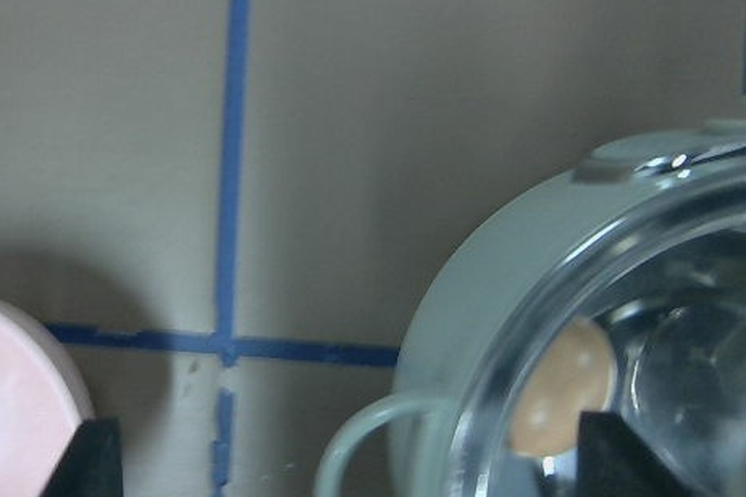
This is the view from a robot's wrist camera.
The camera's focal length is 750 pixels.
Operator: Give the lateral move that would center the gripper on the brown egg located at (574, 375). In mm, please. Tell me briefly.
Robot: Probably 98 mm to the right.
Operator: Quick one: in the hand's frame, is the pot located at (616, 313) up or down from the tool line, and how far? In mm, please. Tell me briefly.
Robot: You'd move 21 mm down.
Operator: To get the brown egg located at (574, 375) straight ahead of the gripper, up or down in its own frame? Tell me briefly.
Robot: It's down in the gripper's frame.
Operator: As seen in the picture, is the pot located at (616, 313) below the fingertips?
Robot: No.
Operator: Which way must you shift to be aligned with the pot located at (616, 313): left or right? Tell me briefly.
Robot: Right, I think.
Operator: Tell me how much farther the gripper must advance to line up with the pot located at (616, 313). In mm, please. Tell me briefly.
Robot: 154 mm ahead.
